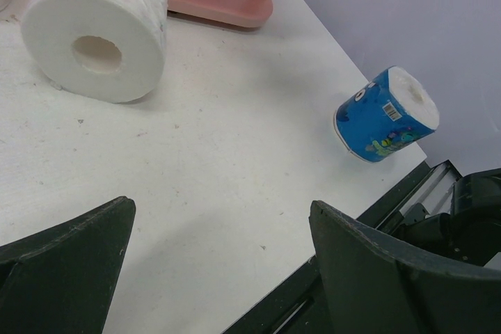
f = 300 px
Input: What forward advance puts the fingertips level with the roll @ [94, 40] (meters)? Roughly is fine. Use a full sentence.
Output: Only counting the approach direction, the roll @ [94, 40] is forward of the fingertip plane by 0.16 meters.
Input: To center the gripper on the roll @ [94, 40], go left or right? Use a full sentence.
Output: From the hand's current position, the roll @ [94, 40] is to the left.
